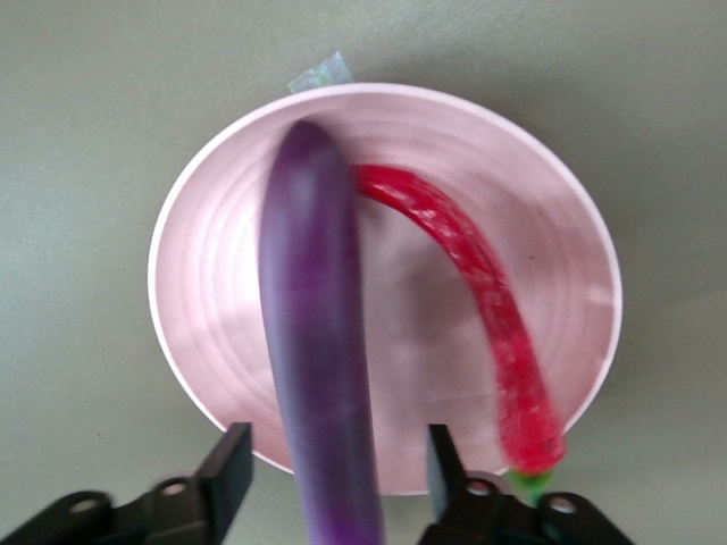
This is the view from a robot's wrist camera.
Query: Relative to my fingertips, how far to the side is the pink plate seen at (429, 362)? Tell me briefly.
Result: It's 4.1cm right.
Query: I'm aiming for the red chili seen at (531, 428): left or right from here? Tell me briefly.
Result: The red chili seen at (531, 428)? right.
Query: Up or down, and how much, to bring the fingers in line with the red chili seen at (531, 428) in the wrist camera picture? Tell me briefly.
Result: Looks like 0.1cm up.
